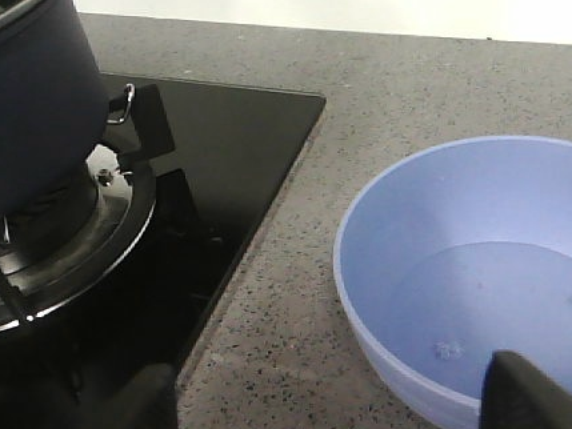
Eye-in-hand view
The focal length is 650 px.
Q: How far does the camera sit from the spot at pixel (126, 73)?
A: about 0.538 metres
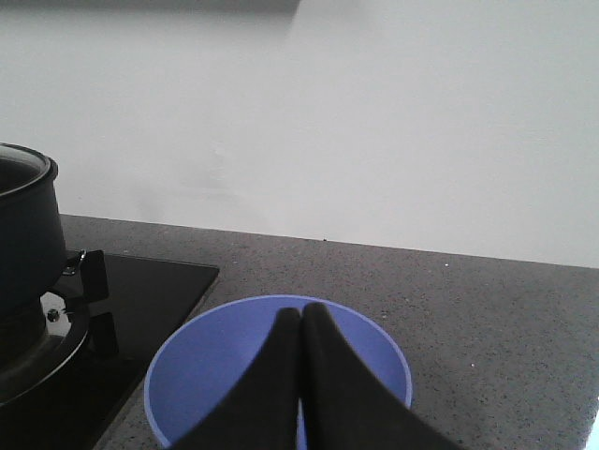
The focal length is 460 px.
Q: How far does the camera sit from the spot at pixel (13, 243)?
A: about 0.308 metres
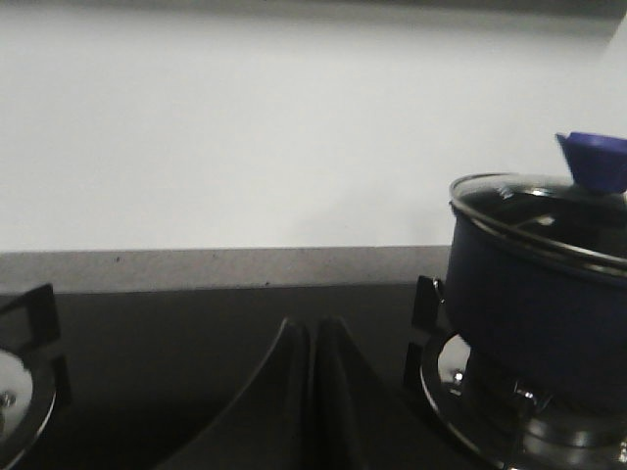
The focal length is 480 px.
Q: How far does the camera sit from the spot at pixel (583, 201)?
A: about 0.291 metres
